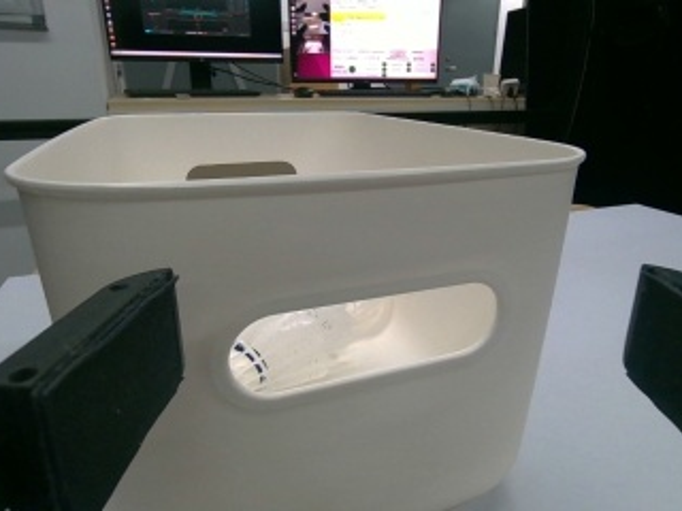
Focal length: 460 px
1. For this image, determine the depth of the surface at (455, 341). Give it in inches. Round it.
I'd estimate 10 in.
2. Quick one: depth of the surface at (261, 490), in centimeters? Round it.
Around 14 cm.
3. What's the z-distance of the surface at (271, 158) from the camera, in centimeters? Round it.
That's 36 cm.
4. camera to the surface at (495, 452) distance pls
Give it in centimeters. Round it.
Roughly 18 cm.
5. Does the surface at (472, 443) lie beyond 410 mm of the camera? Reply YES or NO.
NO
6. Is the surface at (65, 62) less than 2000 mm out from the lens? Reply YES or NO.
YES
